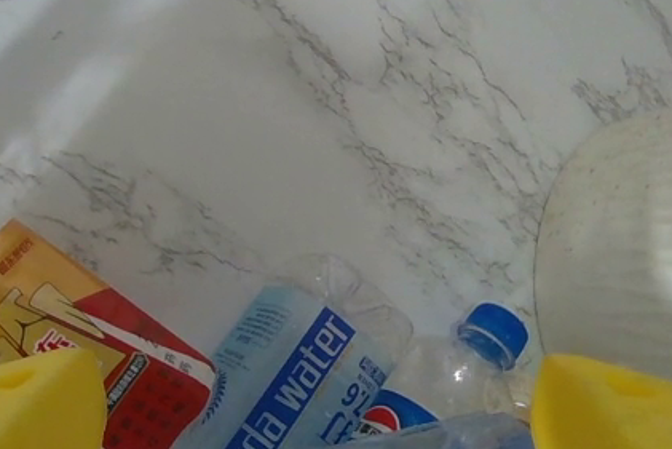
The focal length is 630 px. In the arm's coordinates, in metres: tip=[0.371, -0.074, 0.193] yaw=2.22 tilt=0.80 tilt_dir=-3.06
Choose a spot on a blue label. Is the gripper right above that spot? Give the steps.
Blue label: at (312, 360)
Going straight down, the gripper lands at: (133, 323)
Error right in the image: about 0.066 m
Error up in the image: about -0.015 m
Image right, in the arm's axes = (cos(yaw), sin(yaw)) = (cos(2.22), sin(2.22)) = (-0.605, 0.797)
Image up, in the arm's axes = (-sin(yaw), cos(yaw)) = (-0.797, -0.605)
Move = error right * image right + error up * image up = 0.066 * (-0.605, 0.797) + (-0.015) * (-0.797, -0.605) = (-0.028, 0.062) m
New position = tip + move = (0.371, -0.074) + (-0.028, 0.062) = (0.343, -0.012) m
Distance to move = sqrt((-0.028)^2 + 0.062^2) = 0.068 m
Lined up (within 0.02 m)? 0.068 >= 0.02, so no
